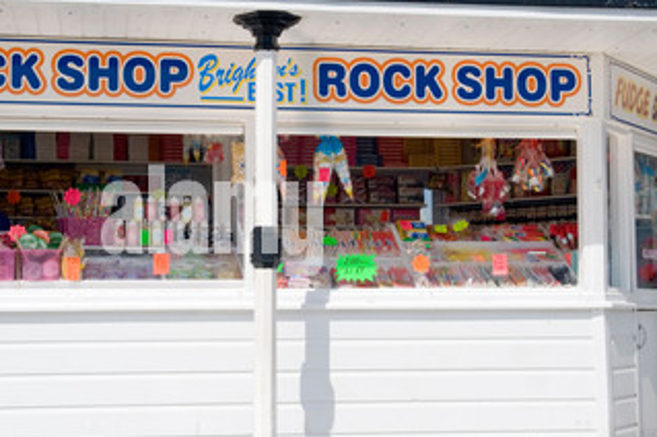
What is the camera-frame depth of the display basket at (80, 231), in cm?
662.5
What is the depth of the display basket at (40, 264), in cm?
637.9
